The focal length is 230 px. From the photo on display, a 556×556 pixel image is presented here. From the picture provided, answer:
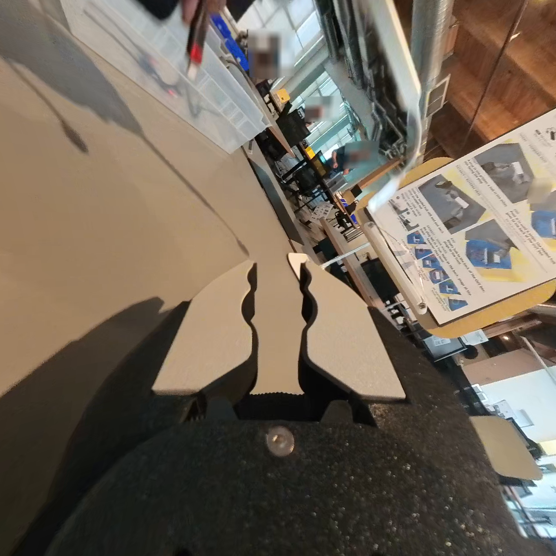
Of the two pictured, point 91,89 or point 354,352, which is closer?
point 354,352

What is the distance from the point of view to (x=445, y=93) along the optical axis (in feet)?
12.850

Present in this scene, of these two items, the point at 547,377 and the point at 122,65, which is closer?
the point at 122,65

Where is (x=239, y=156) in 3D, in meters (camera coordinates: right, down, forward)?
(-0.089, -0.283, 0.544)

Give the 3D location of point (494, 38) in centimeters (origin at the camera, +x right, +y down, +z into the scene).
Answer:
(242.7, -268.6, 261.5)

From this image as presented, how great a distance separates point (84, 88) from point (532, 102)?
501.4cm

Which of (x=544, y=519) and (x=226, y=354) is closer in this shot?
(x=226, y=354)

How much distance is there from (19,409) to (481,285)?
59.4 centimetres

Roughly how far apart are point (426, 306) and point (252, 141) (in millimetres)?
660

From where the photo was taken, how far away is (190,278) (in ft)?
0.695

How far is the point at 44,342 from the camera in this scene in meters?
0.111

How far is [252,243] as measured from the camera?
1.169 feet

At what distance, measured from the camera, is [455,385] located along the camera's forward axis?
2.016 m

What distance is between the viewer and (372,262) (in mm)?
2783

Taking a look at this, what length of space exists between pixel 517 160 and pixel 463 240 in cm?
19.0

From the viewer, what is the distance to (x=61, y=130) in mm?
180

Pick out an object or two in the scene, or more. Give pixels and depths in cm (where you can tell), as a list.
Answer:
- table (105, 216): 17.3 cm
- clear plastic bin (228, 99)

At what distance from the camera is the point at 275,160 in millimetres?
3592
